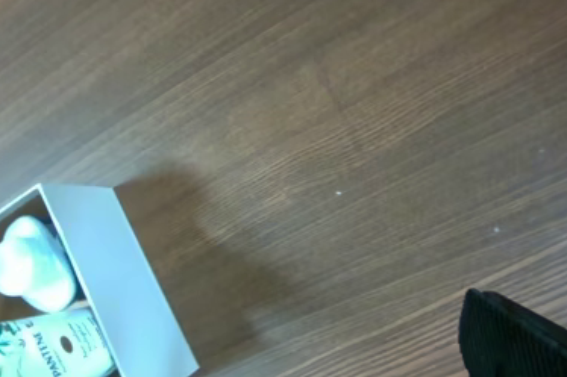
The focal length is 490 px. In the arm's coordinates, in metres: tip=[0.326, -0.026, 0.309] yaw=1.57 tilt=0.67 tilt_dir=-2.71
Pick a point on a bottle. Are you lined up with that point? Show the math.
Bottle: pixel (23, 268)
Where the gripper would land if lowered straight down: (361, 238)
Error right in the picture ≈ -0.228 m
Error up in the picture ≈ -0.022 m
Picture right, in the arm's axes = (cos(yaw), sin(yaw)) = (cos(1.57), sin(1.57)) = (0.001, 1.000)
Picture up, in the arm's axes = (-sin(yaw), cos(yaw)) = (-1.000, 0.001)
Move = error right × picture right + error up × picture up = -0.228 × (0.001, 1.000) + (-0.022) × (-1.000, 0.001) = (0.022, -0.228) m
Target = tip + move = (0.326, -0.026) + (0.022, -0.228) = (0.348, -0.254) m
Distance to move = √(0.022² + (-0.228)²) = 0.229 m
Lined up (within 0.02 m)? 0.229 ≥ 0.02, so no
